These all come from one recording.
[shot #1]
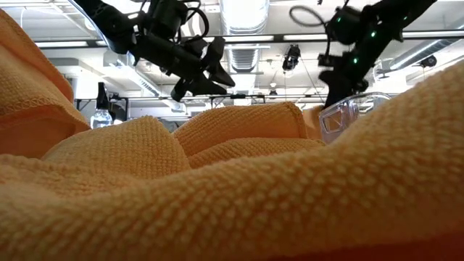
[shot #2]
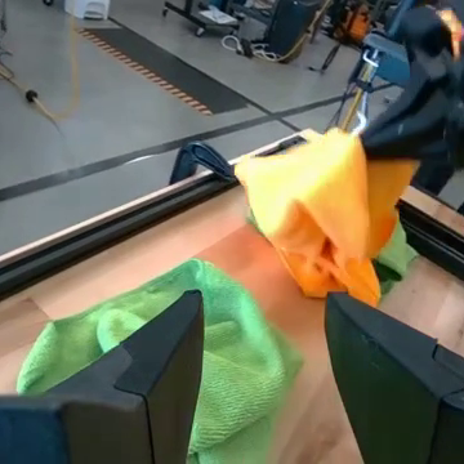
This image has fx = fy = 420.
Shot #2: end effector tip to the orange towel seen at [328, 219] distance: 21.6cm
